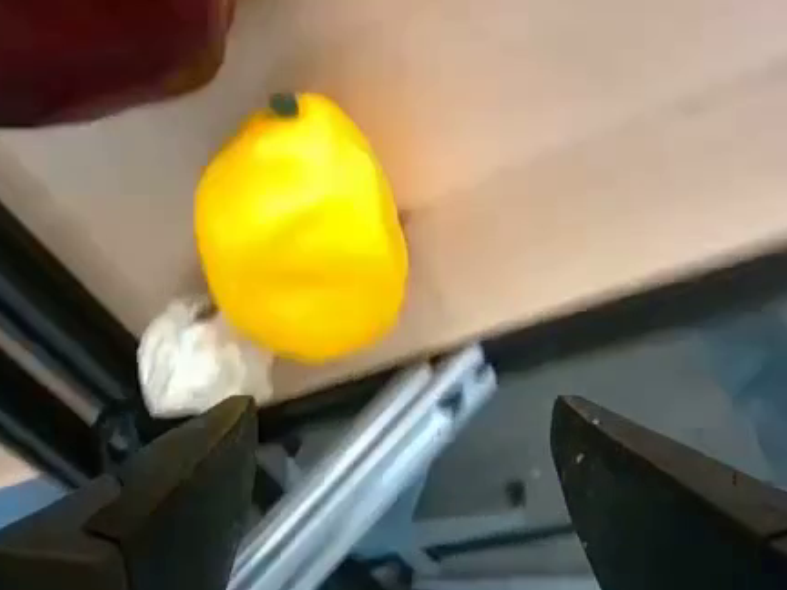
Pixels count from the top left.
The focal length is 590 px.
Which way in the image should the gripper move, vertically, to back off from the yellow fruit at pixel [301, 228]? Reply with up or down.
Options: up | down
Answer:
down
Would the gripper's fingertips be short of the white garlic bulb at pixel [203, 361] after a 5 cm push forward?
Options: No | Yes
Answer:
Yes
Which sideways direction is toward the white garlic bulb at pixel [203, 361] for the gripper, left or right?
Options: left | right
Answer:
left
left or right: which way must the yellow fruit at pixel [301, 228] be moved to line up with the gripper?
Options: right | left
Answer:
right
